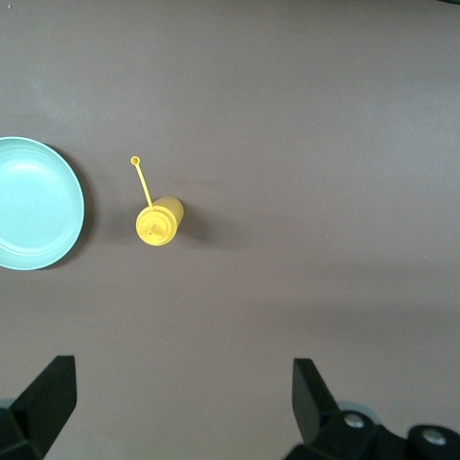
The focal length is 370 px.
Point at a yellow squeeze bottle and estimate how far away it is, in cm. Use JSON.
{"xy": [157, 222], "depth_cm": 42.5}
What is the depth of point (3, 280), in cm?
59.5
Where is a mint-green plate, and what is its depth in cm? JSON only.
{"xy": [16, 192], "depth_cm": 56.6}
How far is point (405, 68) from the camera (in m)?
0.52
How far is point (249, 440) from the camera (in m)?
0.63
